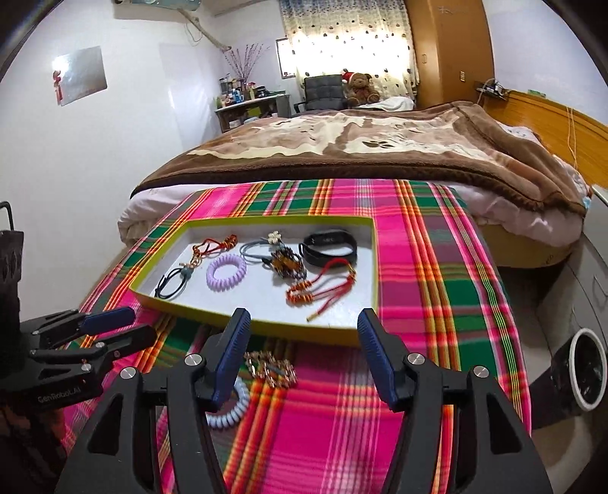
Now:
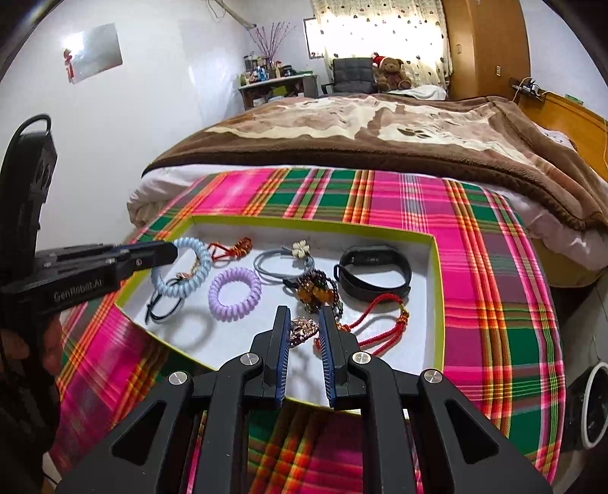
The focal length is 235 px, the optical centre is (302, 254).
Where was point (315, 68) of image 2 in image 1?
[287, 87]
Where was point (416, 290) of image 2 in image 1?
[363, 259]
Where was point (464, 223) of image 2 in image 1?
[407, 210]
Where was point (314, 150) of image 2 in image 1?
[285, 166]
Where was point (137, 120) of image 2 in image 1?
[121, 144]
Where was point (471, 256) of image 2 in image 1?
[410, 233]
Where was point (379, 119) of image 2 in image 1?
[346, 134]
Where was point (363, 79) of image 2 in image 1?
[333, 96]
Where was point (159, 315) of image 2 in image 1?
[167, 294]
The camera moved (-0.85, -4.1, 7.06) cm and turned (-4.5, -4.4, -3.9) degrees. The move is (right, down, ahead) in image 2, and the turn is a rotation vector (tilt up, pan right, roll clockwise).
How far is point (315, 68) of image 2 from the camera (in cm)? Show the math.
In image 1: (287, 87)
Lens distortion: too large to triangulate
Estimated depth ≈ 194.8 cm
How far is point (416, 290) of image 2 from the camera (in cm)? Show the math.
In image 1: (363, 259)
Lens distortion: too large to triangulate
Estimated depth ≈ 18.1 cm
